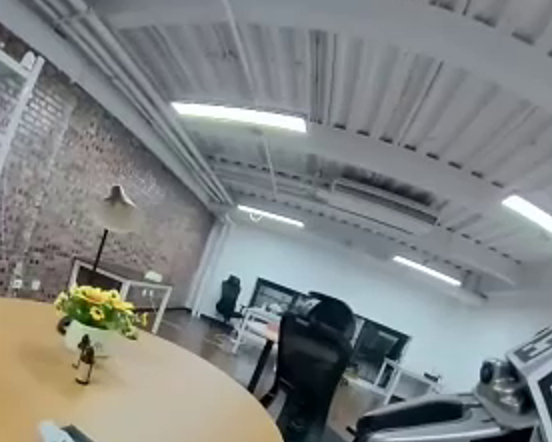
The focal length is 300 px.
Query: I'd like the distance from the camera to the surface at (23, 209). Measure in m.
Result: 2.120 m
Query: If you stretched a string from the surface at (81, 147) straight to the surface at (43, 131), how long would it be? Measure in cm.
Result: 51.1 cm
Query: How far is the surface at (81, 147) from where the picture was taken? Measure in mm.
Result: 2745 mm
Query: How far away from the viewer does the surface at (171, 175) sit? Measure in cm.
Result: 466.9 cm
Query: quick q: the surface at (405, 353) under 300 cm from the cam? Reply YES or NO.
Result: NO
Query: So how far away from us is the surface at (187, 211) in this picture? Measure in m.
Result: 5.489 m
